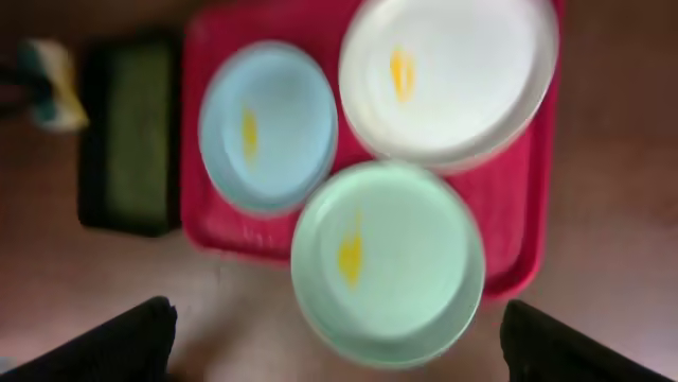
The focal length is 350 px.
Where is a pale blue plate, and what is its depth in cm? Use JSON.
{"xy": [267, 126], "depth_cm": 41.7}
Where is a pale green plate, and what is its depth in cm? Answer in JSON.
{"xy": [387, 260], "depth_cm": 34.1}
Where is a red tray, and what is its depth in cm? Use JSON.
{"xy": [519, 227], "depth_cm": 30.6}
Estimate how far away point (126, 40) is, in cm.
53.2
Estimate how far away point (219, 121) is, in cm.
44.0
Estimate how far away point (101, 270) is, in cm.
54.5
